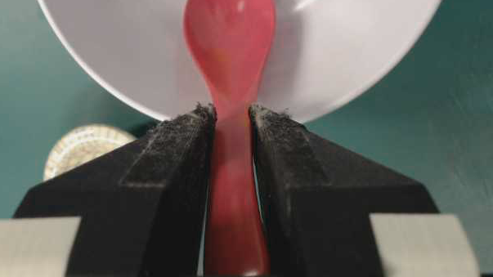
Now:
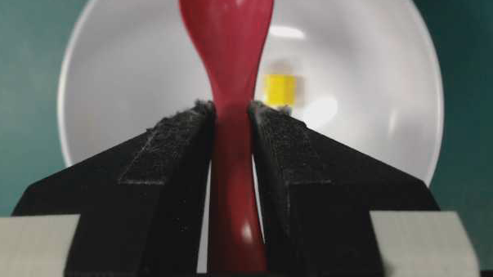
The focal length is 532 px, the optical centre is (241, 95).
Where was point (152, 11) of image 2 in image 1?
out of view
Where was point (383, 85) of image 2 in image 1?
out of view
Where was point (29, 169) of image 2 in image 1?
out of view
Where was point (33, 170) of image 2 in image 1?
out of view
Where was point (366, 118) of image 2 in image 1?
out of view
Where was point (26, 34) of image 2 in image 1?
out of view
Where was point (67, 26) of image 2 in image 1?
out of view
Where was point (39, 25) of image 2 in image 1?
out of view
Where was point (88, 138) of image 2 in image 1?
out of view
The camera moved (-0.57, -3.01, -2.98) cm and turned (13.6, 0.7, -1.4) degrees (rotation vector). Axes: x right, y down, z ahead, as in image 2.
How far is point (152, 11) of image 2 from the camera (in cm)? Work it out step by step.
In image 1: out of view, so can't triangulate
Estimated depth ≈ 25.1 cm
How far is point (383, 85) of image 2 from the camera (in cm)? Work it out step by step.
In image 1: out of view, so can't triangulate
Estimated depth ≈ 22.8 cm
